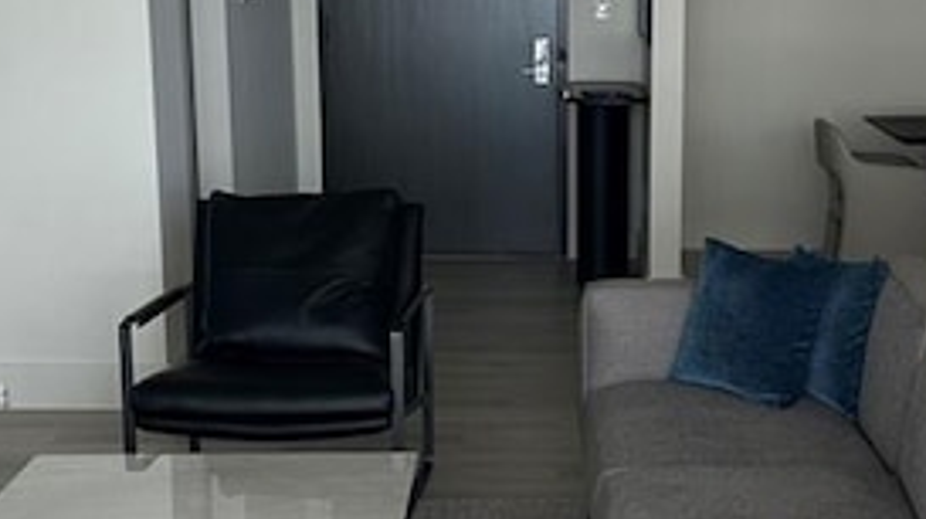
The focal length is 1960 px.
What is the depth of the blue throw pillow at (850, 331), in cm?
457.4
